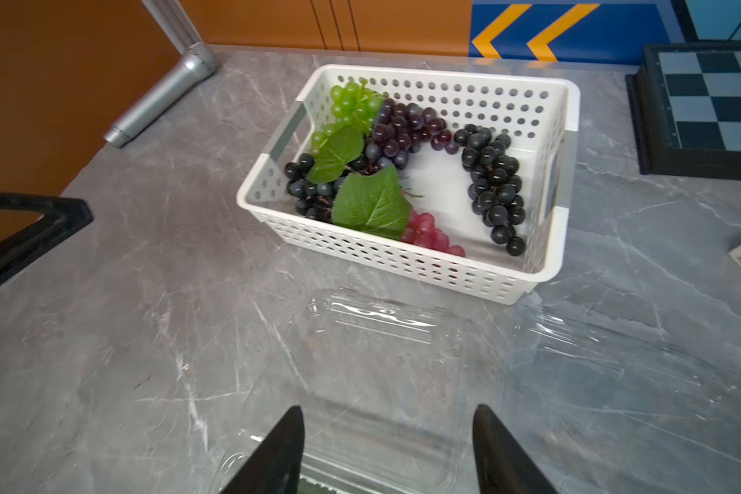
The forward offset of the white perforated basket at (431, 275) from the gripper's fingertips along the gripper's pointing direction is 18.4 centimetres.
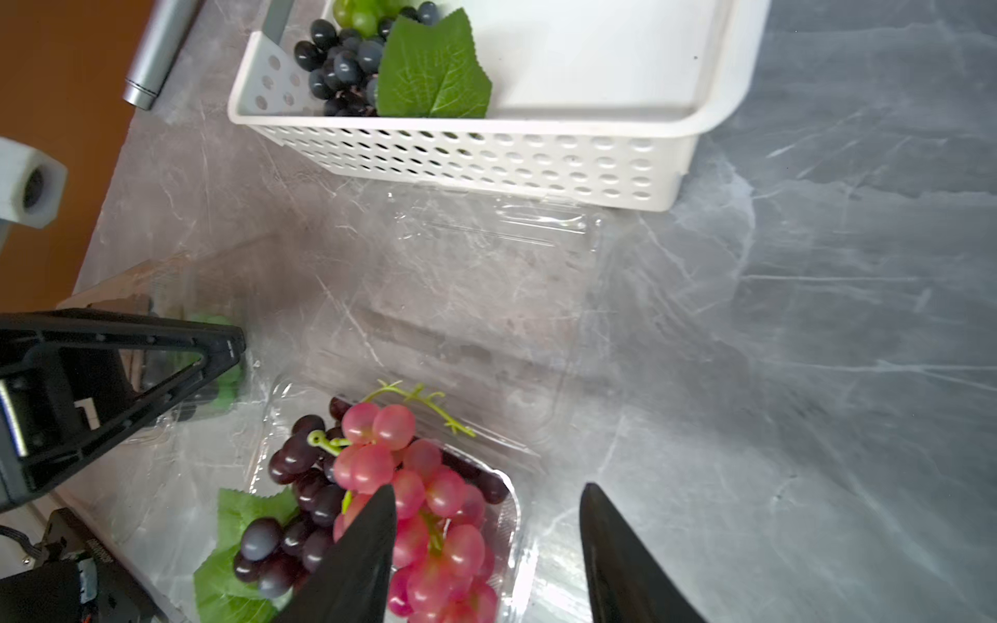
The forward offset of the red grapes at (431, 502) from the gripper's fingertips along the gripper's pointing direction is 4.2 centimetres.
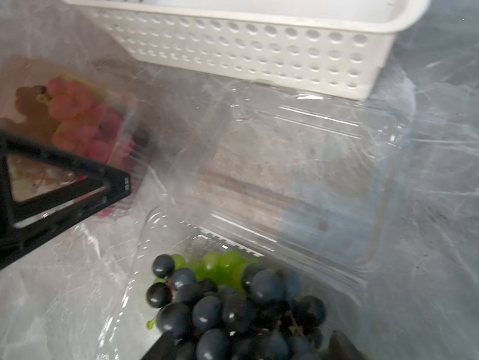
The forward offset of the basket at (251, 47) from the gripper's fingertips along the gripper's pointing direction is 16.3 centimetres.
